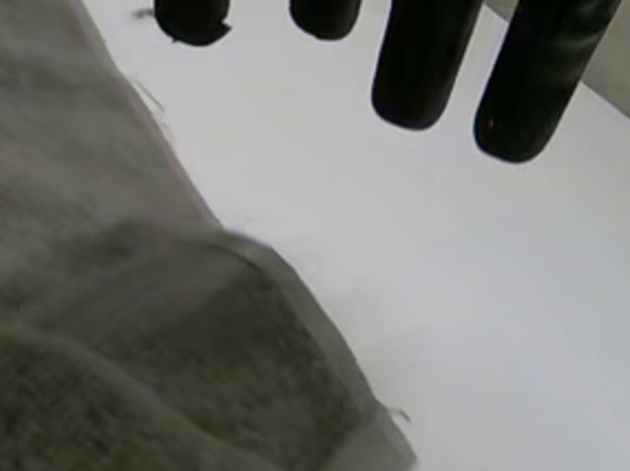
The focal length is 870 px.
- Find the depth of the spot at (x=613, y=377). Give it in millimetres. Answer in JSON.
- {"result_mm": 403}
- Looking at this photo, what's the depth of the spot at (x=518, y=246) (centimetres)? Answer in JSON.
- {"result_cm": 44.8}
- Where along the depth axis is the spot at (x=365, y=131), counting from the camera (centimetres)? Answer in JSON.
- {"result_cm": 45.3}
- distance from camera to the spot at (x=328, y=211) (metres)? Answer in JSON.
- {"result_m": 0.385}
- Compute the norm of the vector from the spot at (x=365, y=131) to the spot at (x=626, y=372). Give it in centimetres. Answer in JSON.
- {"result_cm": 16.5}
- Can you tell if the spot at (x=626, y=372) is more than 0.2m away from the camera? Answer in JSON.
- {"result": true}
